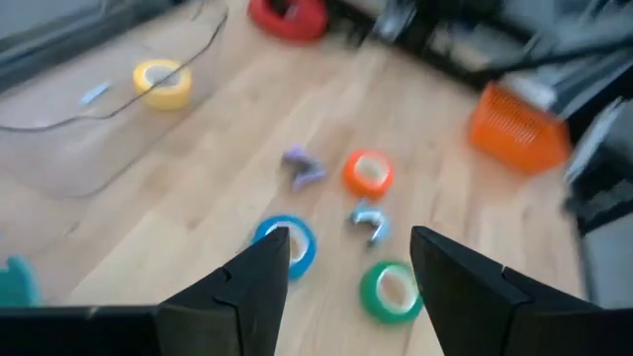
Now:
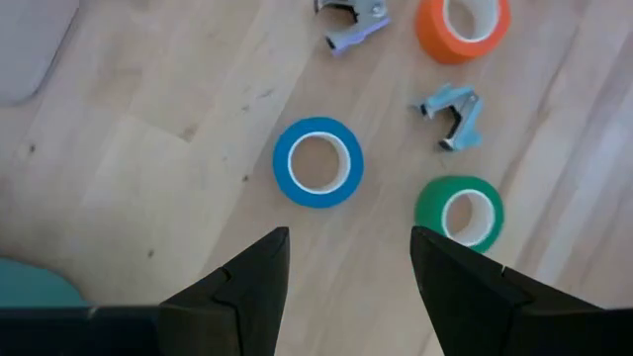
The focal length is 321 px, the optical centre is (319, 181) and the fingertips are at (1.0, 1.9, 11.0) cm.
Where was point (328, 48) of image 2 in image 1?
[290, 185]
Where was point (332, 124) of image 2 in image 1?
[294, 219]
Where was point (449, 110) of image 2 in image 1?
[369, 224]
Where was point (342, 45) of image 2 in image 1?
[299, 182]
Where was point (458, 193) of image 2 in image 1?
[384, 268]
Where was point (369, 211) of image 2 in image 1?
[323, 290]
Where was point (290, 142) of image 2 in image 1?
[266, 228]
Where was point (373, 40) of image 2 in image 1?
[317, 183]
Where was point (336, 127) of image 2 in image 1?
[297, 221]
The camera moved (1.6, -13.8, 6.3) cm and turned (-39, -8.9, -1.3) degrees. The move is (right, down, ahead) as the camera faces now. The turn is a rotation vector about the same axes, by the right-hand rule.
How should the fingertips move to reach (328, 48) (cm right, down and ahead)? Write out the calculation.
Match in image 1: (290, 185)
Lens distortion: small
Corrected for the turn = (290, 185) rotated by (39, 8.9, 1.3) degrees = (344, -73)
Parallax in y = -73 − 48 = -121 px
Pixels from centre = -73 − 181 = -254 px
Depth = (focal length × move down − pixels from centre × move ahead) / parallax = (321 × (-13.8) − (-254) × 6.3) / (-121) = (-4429.8 − (-1600.2)) / (-121) = -2829.6 / (-121) = 23.4 cm
Right of the camera = (x − centre x) × depth / focal length = (328 − 319) × 23.4 / 321 = 0.7 cm
Down from the camera = (y − centre y) × depth / focal length = (48 − 181) × 23.4 / 321 = -9.7 cm
Offset = (right, down, depth) − fingertips = (0.7, -9.7, 23.4) − (1.0, 1.9, 11.0) = (-0.3, -11.6, 12.4) cm
Between the fingers? no
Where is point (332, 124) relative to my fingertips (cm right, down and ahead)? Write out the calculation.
Match in image 1: (294, 219)
Lens distortion: small
Corrected for the turn = (294, 219) rotated by (39, 8.9, 1.3) degrees = (348, -22)
Parallax in y = -22 − 124 = -146 px
Pixels from centre = -22 − 181 = -203 px
Depth = (focal length × move down − pixels from centre × move ahead) / parallax = (321 × (-13.8) − (-203) × 6.3) / (-146) = (-4429.8 − (-1278.9)) / (-146) = -3150.9 / (-146) = 21.6 cm
Right of the camera = (x − centre x) × depth / focal length = (332 − 319) × 21.6 / 321 = 0.9 cm
Down from the camera = (y − centre y) × depth / focal length = (124 − 181) × 21.6 / 321 = -3.8 cm
Offset = (right, down, depth) − fingertips = (0.9, -3.8, 21.6) − (1.0, 1.9, 11.0) = (-0.1, -5.7, 10.6) cm
Between the fingers? no
